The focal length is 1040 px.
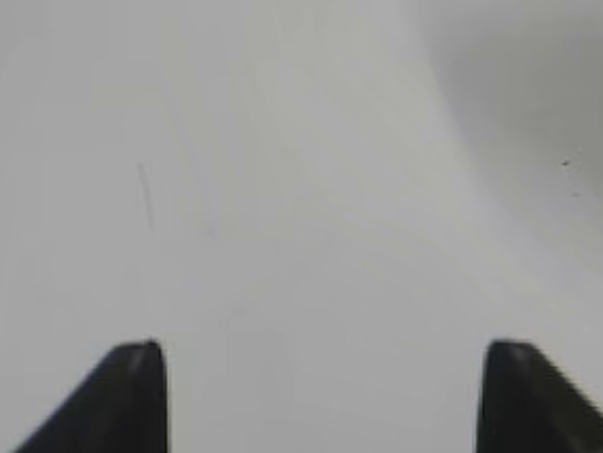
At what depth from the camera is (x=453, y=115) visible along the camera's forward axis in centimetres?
48.8

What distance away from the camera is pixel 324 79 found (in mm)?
509

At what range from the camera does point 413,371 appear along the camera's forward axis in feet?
1.339

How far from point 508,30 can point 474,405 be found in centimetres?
21.0

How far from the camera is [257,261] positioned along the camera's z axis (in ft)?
1.460

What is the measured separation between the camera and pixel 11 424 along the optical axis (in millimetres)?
406

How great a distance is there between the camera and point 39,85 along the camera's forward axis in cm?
52.0

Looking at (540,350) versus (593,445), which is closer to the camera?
(593,445)

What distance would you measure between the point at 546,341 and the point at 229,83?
0.201 meters

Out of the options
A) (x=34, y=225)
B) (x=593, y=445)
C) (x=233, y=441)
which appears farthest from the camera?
(x=34, y=225)

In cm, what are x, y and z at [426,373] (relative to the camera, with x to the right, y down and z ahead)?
(4.8, 5.6, 40.7)

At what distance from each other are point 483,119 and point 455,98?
0.73 inches

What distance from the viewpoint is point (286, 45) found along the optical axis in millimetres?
525

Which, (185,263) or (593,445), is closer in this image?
(593,445)

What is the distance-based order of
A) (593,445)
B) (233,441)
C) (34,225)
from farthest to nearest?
1. (34,225)
2. (233,441)
3. (593,445)

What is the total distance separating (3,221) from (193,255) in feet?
0.298

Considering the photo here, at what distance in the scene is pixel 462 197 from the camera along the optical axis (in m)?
0.458

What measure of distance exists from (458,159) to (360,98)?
60mm

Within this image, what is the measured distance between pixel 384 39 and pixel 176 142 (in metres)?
0.121

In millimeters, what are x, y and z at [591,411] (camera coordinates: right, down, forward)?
(28, 17, 102)

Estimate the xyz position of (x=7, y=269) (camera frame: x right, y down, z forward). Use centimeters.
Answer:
(-12.6, 1.8, 45.1)

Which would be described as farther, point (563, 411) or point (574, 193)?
point (574, 193)

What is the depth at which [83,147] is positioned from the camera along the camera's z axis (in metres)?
0.493
